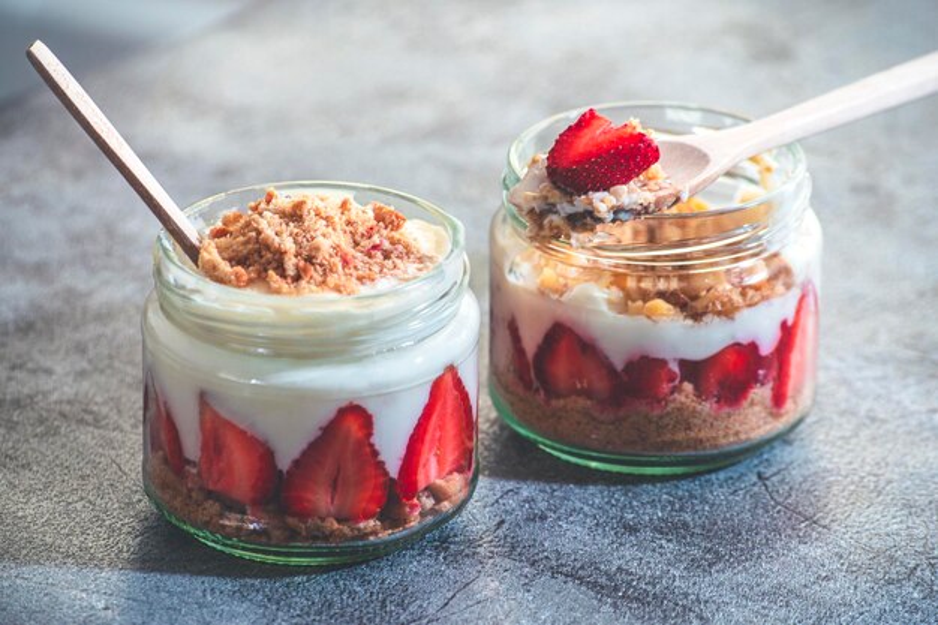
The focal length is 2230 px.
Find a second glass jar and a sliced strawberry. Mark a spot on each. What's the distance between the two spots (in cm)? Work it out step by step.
Second glass jar: pixel (661, 316), depth ≈ 55.6 cm
Sliced strawberry: pixel (439, 436), depth ≈ 53.6 cm
Difference across the image ≈ 6.2 cm
Depth difference = 55.6 - 53.6 = 2.0 cm
Distance = sqrt(difference across the image^2 + depth difference^2) = sqrt(6.2^2 + 2.0^2) = 6.5 cm
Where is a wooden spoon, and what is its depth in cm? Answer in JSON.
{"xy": [114, 147], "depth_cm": 52.6}
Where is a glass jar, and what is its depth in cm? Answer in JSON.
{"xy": [310, 402], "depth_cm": 51.3}
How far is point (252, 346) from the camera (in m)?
0.514
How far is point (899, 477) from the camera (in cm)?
58.7
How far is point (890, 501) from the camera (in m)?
0.576
